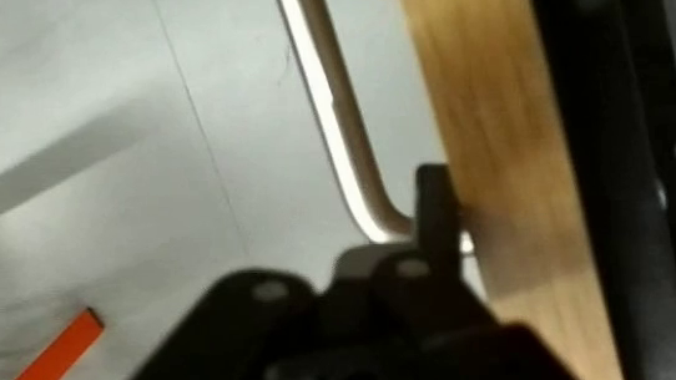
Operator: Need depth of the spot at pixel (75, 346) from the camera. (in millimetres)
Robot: 1127 millimetres
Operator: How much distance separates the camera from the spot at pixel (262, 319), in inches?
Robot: 4.5 inches
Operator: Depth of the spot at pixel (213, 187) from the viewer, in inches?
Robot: 42.9 inches
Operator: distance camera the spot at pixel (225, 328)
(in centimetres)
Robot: 11.3 centimetres
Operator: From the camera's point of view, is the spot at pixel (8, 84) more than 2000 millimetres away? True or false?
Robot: false
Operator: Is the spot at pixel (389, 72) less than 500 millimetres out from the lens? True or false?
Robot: false
